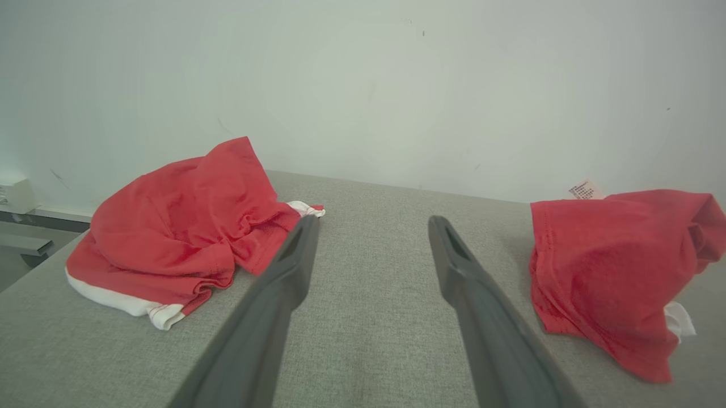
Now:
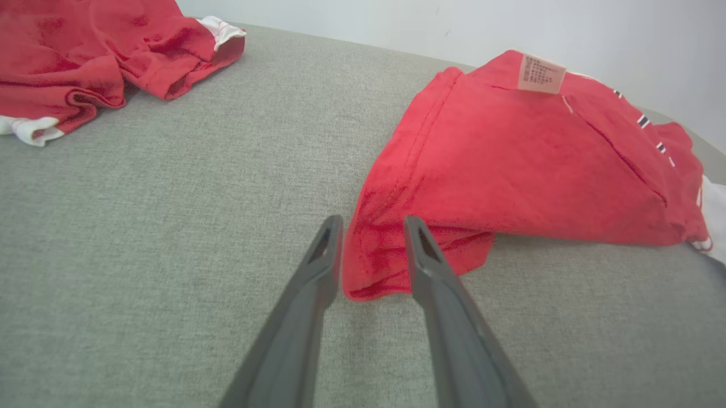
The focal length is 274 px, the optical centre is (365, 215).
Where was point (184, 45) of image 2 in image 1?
[275, 221]
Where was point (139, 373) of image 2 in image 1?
out of view
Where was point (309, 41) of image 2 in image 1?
[367, 197]
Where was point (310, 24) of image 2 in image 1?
[360, 164]
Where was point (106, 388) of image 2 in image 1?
out of view
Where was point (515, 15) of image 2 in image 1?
[539, 150]
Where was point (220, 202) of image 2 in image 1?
[314, 395]
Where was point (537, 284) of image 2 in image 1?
out of view
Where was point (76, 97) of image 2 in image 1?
[201, 288]
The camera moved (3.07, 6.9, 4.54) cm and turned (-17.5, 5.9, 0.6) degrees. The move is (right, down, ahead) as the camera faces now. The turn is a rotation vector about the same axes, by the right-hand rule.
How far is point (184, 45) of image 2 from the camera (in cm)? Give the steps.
In image 1: (275, 221)
Lens distortion: too large to triangulate
Depth by eye ≈ 23.4 cm
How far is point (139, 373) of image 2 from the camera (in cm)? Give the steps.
In image 1: out of view, so can't triangulate
Depth by eye ≈ 10.7 cm
